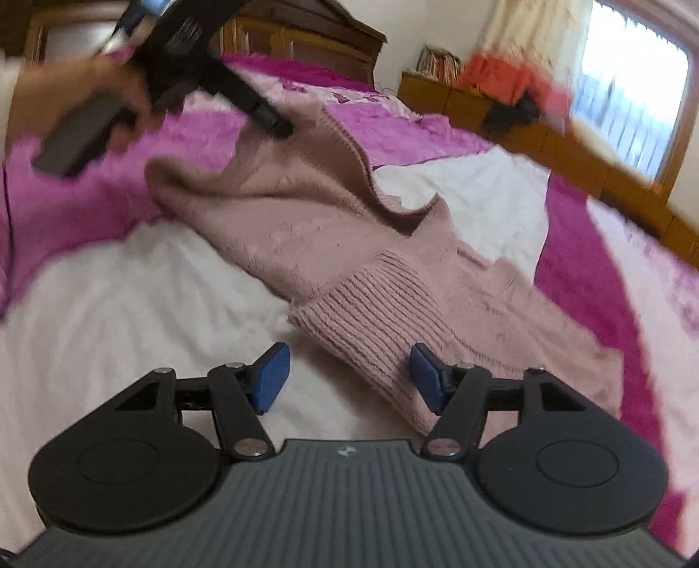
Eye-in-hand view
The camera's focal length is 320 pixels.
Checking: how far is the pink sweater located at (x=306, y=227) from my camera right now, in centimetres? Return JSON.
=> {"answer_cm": 25.9}
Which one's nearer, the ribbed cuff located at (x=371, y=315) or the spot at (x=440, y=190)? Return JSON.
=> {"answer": "ribbed cuff located at (x=371, y=315)"}
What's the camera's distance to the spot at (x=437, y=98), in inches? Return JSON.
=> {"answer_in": 84.9}
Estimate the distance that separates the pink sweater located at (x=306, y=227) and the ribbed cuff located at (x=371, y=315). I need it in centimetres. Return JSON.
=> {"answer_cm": 13.0}
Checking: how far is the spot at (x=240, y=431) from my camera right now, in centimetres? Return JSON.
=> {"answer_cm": 6.1}
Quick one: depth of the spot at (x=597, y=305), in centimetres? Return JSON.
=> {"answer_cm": 34.0}
